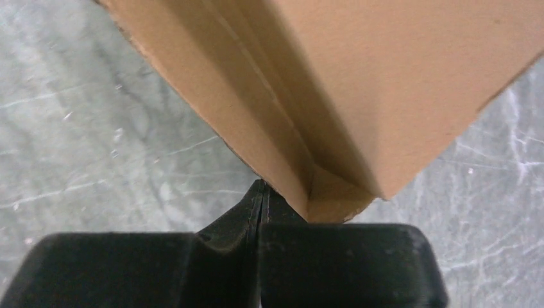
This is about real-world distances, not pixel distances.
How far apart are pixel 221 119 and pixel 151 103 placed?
5.3 cm

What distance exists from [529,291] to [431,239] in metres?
0.223

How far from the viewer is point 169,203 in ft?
0.491

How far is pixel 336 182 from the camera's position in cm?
13.6

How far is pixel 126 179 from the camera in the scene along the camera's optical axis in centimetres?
13.8

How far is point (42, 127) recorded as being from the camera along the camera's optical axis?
0.120 meters

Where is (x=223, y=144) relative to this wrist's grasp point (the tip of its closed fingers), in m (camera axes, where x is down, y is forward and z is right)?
(-0.023, 0.003, -0.023)

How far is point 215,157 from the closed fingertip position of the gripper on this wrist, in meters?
0.032

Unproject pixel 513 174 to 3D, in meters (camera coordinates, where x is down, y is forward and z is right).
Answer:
(0.020, 0.262, 0.225)

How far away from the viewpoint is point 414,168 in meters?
0.120

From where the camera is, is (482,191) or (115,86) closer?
(115,86)

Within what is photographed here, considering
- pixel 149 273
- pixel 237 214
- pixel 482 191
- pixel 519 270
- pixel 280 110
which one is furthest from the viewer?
pixel 519 270

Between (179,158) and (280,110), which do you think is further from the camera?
(179,158)

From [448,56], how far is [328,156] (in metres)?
0.063

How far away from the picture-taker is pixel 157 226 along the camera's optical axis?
15.0 centimetres

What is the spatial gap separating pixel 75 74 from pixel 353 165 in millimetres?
126

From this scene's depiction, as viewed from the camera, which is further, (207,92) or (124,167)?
(124,167)

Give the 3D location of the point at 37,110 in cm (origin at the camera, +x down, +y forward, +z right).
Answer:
(-1.8, 11.8, -10.3)

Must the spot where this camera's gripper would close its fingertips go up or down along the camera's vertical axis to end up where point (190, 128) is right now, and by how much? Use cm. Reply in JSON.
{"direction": "up", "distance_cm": 3.1}

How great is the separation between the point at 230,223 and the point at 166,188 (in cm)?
7.5

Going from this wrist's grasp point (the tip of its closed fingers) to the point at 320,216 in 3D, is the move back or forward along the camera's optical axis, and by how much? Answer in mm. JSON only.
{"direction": "back", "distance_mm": 20}

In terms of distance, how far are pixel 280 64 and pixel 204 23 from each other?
0.097 ft

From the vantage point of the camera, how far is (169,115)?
13.8 cm

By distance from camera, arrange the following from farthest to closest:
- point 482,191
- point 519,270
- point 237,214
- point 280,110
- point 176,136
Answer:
point 519,270 > point 482,191 > point 176,136 > point 280,110 > point 237,214

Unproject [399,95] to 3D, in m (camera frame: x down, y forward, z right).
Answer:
(-0.022, 0.107, 0.048)

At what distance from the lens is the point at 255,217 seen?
91mm

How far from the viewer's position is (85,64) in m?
0.120
